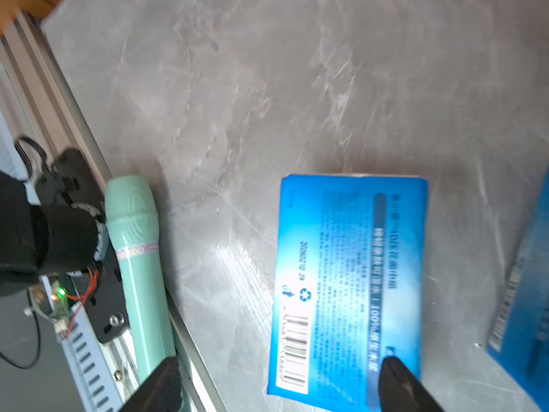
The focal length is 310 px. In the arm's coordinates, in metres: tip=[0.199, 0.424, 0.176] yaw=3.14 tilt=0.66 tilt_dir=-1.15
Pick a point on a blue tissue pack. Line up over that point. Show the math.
Blue tissue pack: pixel (348, 278)
Spot straight below the gripper: (328, 314)
Error right in the image ≈ 0.012 m
Error up in the image ≈ 0.019 m
Image right, in the arm's axes = (cos(yaw), sin(yaw)) = (cos(3.14), sin(3.14)) = (-1.000, 0.002)
Image up, in the arm's axes = (-sin(yaw), cos(yaw)) = (-0.002, -1.000)
Move = error right * image right + error up * image up = 0.012 * (-1.000, 0.002) + 0.019 * (-0.002, -1.000) = (-0.012, -0.019) m
Goal = tip + move = (0.199, 0.424) + (-0.012, -0.019) = (0.187, 0.405) m
Distance to move = sqrt((-0.012)^2 + (-0.019)^2) = 0.022 m
Lined up to begin with (within 0.02 m)? 0.022 >= 0.02, so no
